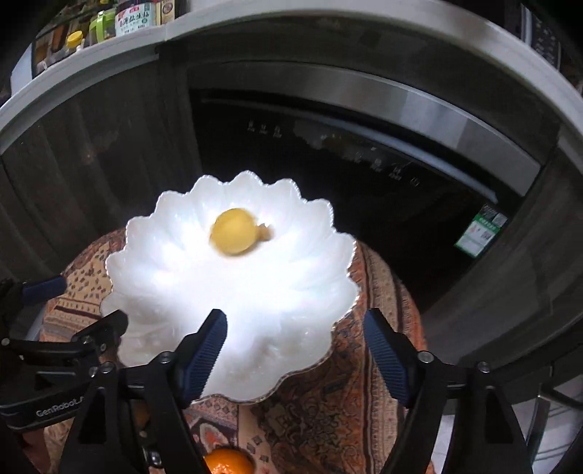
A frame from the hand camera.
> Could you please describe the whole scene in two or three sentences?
A white bowl with a wavy edge sits on a patterned rug, with a rounded yellow object inside it. Black gripper fingers reach in from the bottom of the view, and an orange round object is partly visible between them. Behind the bowl is a glossy black surface with a curved metallic bar, and some containers stand on a surface at the top left.
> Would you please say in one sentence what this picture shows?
The picture shows a black gripper above a patterned rug, close to a white bowl holding a rounded yellow object.
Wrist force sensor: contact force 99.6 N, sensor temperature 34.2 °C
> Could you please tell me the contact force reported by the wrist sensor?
The wrist sensor reports a contact force of 99.6 N.
> When you look at this picture and think about how far things are from the camera, which would you say is nearer, the point near (265, 232) or the spot at (167, 126)? Tell me briefly.
the point near (265, 232)
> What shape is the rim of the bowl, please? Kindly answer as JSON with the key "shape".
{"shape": "scalloped"}
> Find the distance between the spot at (176, 124) and the camera. Tell me briefly.
The depth is 39.8 centimetres.
> Quick one: the spot at (358, 99) or the spot at (417, 280), which is farther out from the camera? Tell me briefly.
The spot at (417, 280) lies farther out.
